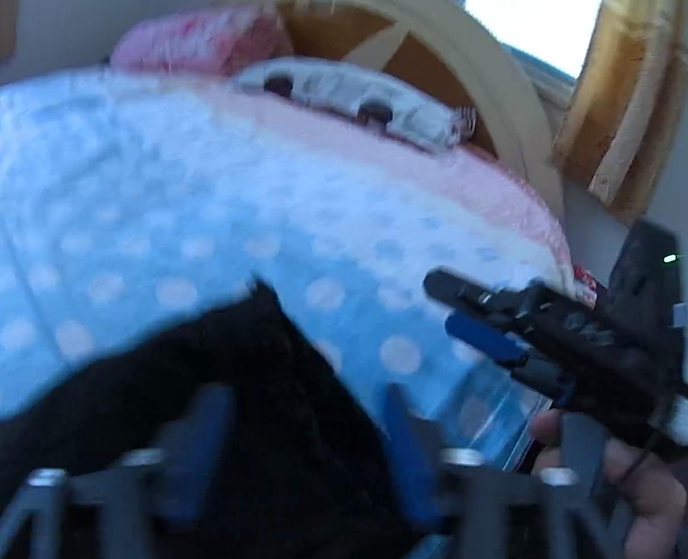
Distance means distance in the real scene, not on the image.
### How far is the spot at pixel x=44, y=510 from the spot at pixel x=124, y=121?
approximately 65.7 cm

### Is the distance from the camera to the spot at pixel x=124, y=121 smaller than the distance from the camera to the spot at pixel x=44, y=510? (Y/N)
N

### So how far away from us is the spot at pixel x=313, y=239 in this picture?
approximately 32.7 cm

### Please tell me the depth of the spot at pixel x=263, y=232 as seen from the camera.
approximately 32.2 cm

### depth of the spot at pixel x=228, y=110
approximately 63.6 cm

### What's the as-the-crow-flies distance from the spot at pixel x=263, y=232 to the spot at pixel x=9, y=246?
approximately 26.4 cm

### How far does the camera sit from the spot at pixel x=9, y=246?
approximately 21.4 cm

